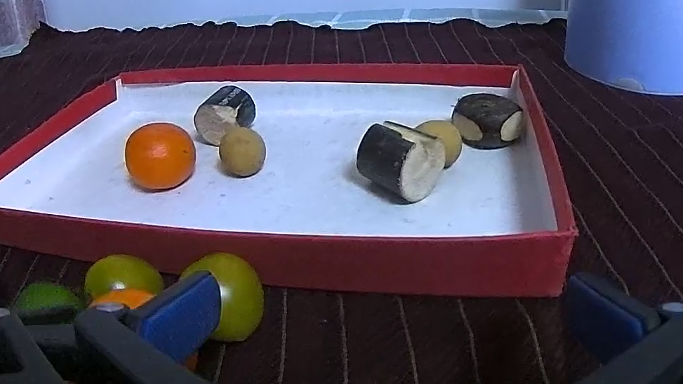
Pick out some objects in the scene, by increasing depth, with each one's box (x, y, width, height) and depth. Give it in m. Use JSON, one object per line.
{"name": "green fruit", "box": [84, 254, 80, 48], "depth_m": 0.182}
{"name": "green fruit", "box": [181, 253, 83, 89], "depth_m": 0.184}
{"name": "black vegetable piece", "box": [356, 121, 89, 82], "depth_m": 0.250}
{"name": "orange fruit", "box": [124, 122, 71, 69], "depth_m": 0.277}
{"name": "small brown potato", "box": [417, 119, 46, 49], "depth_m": 0.287}
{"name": "small brown potato", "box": [218, 125, 48, 53], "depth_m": 0.289}
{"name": "black vegetable piece", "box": [452, 93, 73, 56], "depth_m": 0.306}
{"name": "black vegetable piece", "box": [194, 85, 62, 62], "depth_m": 0.326}

